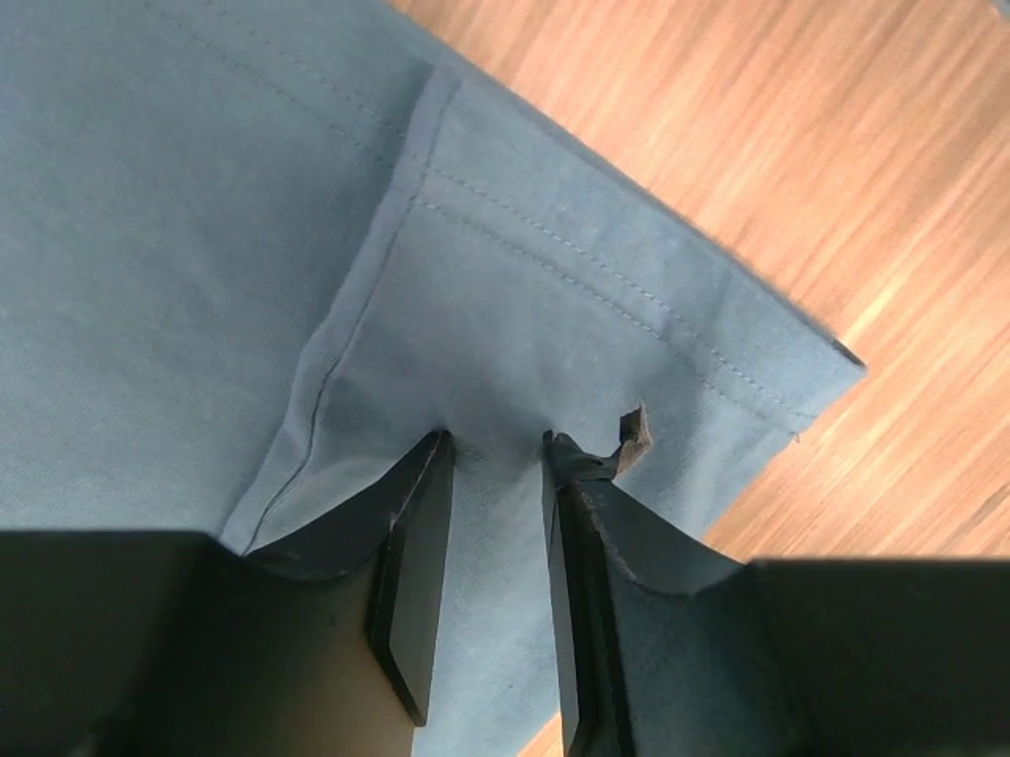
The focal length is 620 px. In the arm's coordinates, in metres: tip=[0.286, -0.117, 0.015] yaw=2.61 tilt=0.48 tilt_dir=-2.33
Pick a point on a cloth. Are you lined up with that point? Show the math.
Cloth: pixel (300, 248)
Where the gripper would land: (493, 441)
Offset right in the image ≈ -0.041 m
Offset up in the image ≈ 0.049 m
Image right, in the arm's axes = (cos(yaw), sin(yaw)) = (cos(2.61), sin(2.61)) = (-0.862, 0.507)
Image up, in the arm's axes = (-sin(yaw), cos(yaw)) = (-0.507, -0.862)
Move = offset right * image right + offset up * image up = -0.041 * (-0.862, 0.507) + 0.049 * (-0.507, -0.862) = (0.010, -0.063) m
Target = tip + move = (0.286, -0.117) + (0.010, -0.063) = (0.296, -0.180) m
Distance to move = sqrt(0.010^2 + (-0.063)^2) = 0.064 m
Lined up (within 0.02 m)? 0.064 >= 0.02, so no
